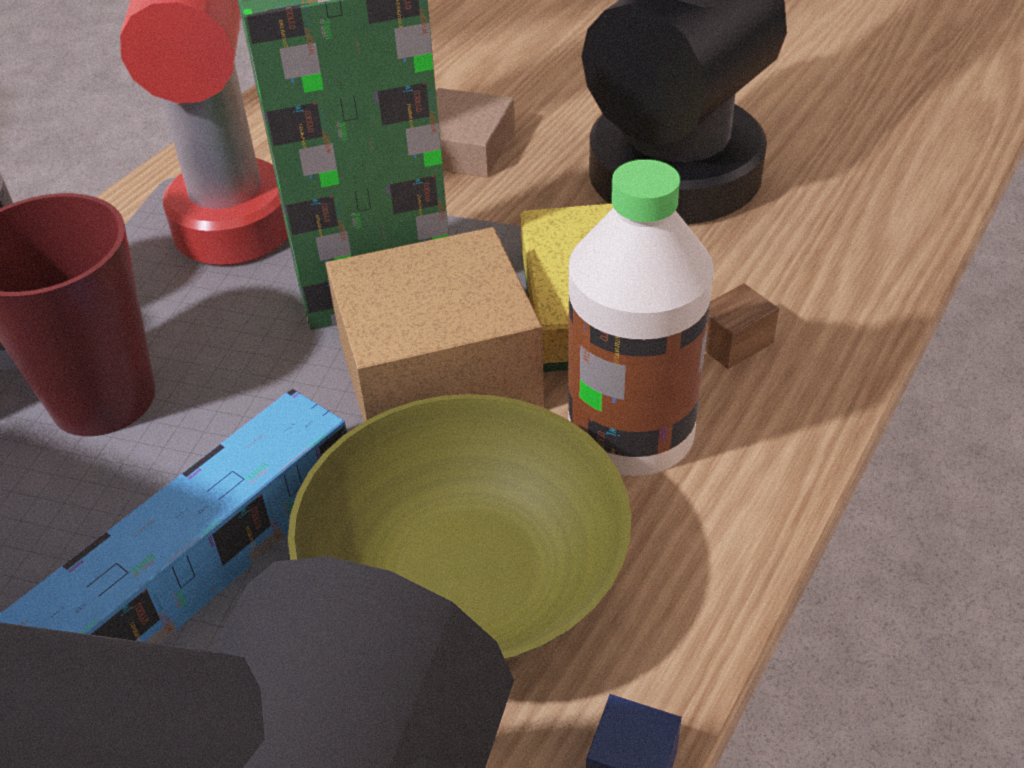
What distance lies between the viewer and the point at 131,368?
619mm

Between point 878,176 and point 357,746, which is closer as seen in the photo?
point 357,746

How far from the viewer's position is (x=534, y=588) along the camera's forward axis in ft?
1.802

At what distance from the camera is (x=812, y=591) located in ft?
4.913

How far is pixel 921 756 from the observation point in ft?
4.364

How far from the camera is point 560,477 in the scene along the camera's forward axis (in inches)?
22.65

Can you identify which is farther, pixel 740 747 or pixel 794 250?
pixel 740 747

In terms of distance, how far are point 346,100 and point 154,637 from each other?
0.935ft

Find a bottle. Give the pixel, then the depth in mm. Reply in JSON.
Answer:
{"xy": [639, 323], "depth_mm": 529}

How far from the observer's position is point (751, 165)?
0.747m

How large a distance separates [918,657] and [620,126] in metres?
0.958

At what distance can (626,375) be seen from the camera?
1.817 feet

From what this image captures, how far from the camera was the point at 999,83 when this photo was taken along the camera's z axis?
2.857ft

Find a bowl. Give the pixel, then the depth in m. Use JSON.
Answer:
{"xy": [474, 511], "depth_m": 0.584}

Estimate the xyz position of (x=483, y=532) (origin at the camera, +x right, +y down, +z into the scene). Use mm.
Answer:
(-14, 75, 575)

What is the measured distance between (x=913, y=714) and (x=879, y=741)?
0.193ft

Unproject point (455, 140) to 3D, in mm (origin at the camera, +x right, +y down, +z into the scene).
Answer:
(-39, -168, 791)

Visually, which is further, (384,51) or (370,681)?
(384,51)

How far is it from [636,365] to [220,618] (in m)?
0.233
